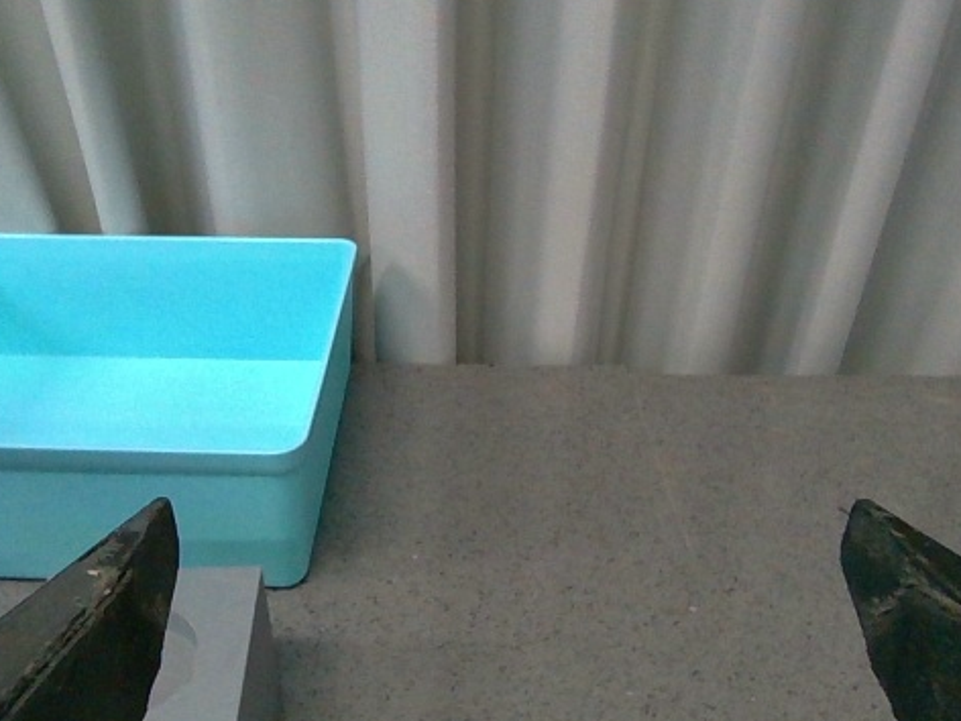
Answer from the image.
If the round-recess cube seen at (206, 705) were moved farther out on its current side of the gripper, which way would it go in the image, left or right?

left

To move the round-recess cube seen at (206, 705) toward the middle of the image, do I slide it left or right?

right

